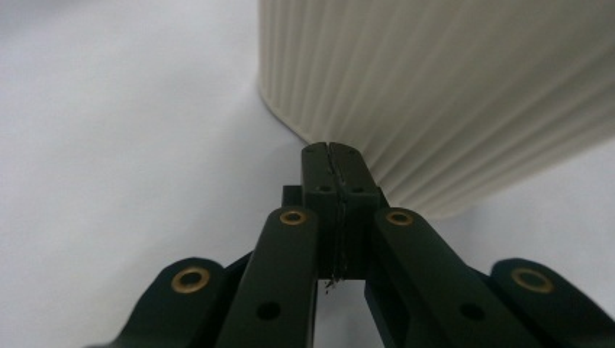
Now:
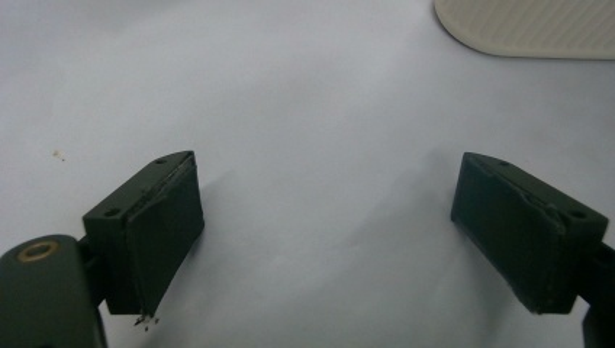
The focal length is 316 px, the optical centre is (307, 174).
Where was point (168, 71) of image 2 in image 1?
[24, 116]
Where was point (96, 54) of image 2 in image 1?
out of view
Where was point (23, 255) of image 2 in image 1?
on the gripper
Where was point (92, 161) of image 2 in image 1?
out of view
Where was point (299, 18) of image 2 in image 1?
[178, 43]
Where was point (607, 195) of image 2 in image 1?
[471, 206]
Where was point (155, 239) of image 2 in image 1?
on the gripper
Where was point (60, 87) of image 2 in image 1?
out of view
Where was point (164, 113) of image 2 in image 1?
[21, 168]
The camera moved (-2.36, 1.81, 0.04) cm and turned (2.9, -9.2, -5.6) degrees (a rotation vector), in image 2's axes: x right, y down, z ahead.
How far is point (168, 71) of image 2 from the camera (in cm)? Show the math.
Match in image 1: (24, 116)
Lens distortion: small
Without the rotation = (24, 116) rotated by (-2.9, 9.2, 5.6) degrees = (112, 116)
Shift in x = 112 - 168 = -56 px
Pixels from centre = 112 - 307 = -195 px
Depth = (focal length * move right - pixels from centre * move ahead) / shift = (316 * (-2.36) - (-195) * 0.04) / (-56) = (-745.76 - (-7.8)) / (-56) = -737.96 / (-56) = 13.2 cm
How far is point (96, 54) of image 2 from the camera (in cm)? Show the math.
Match in image 1: out of view, so can't triangulate
Estimated depth: about 12.9 cm
